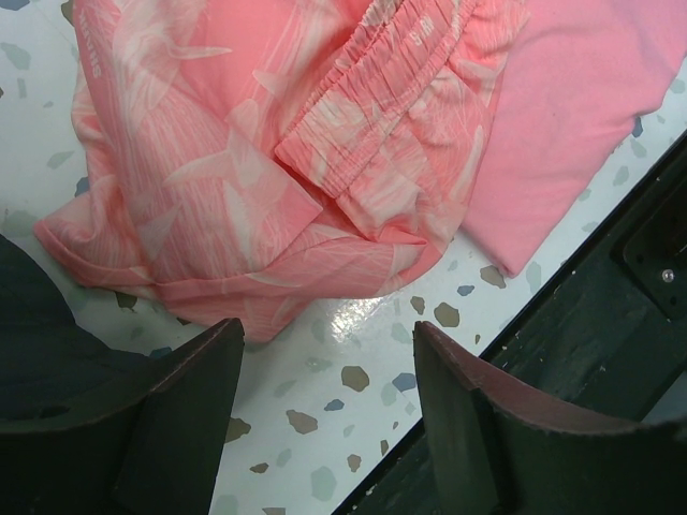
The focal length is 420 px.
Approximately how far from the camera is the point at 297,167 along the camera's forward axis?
0.709ft

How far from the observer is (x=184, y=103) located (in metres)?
0.167

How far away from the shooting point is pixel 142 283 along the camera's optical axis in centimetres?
21.4

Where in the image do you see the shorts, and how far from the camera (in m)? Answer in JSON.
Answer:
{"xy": [236, 161], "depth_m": 0.177}

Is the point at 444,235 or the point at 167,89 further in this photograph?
the point at 444,235

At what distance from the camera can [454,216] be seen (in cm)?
25.0

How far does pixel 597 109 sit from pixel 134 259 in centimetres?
30.1

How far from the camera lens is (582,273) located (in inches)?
11.36

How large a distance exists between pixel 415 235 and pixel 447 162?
0.167ft

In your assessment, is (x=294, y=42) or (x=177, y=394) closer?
(x=177, y=394)

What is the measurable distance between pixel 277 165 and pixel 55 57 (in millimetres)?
144

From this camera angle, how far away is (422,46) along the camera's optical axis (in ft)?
0.740

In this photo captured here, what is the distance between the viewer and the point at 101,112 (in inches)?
6.97

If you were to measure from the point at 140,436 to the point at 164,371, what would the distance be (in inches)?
0.82

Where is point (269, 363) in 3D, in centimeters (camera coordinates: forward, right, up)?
(24.7, -4.8, -6.0)

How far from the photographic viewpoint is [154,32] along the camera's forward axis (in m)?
0.163

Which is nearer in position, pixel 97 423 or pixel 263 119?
pixel 97 423

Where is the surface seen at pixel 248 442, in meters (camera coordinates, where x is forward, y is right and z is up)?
(0.244, -0.060, -0.107)
